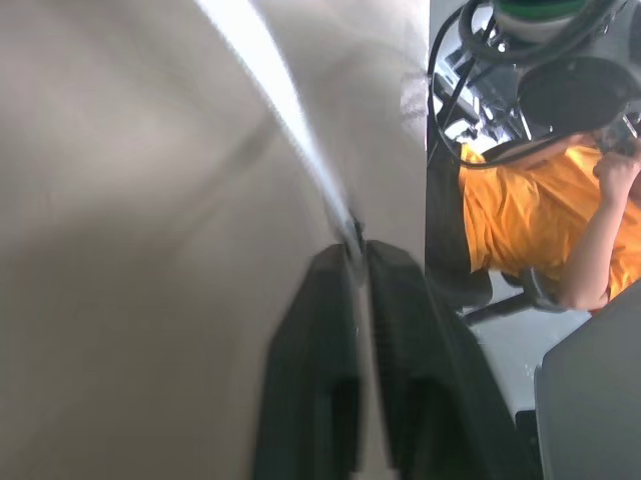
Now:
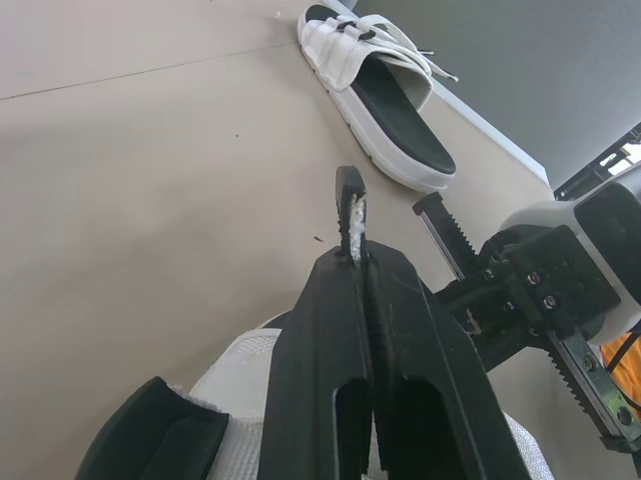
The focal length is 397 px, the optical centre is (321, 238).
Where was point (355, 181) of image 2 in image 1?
moved
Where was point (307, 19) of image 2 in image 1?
out of view
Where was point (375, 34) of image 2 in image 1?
out of view
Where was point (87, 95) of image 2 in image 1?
out of view
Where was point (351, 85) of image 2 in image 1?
out of view
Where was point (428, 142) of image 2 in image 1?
out of view
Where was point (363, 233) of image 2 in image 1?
moved
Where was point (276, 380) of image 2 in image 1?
on the gripper
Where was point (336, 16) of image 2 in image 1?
out of view
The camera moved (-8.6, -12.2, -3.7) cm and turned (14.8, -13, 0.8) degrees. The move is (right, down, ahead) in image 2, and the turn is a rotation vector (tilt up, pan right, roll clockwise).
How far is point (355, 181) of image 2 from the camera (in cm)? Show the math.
In image 1: it moved, so can't triangulate
Depth by eye ≈ 8.4 cm
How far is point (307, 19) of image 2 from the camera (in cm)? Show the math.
In image 1: out of view, so can't triangulate
Depth by eye ≈ 40.1 cm
